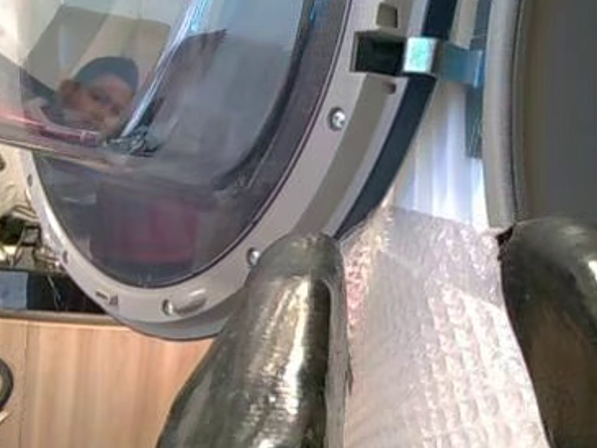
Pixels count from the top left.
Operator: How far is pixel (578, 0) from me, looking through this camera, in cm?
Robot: ~27.1 centimetres
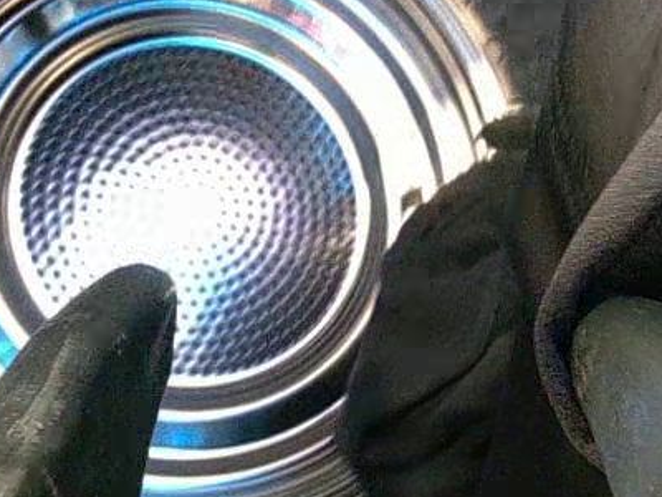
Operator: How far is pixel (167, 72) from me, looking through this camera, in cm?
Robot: ~57.2 centimetres
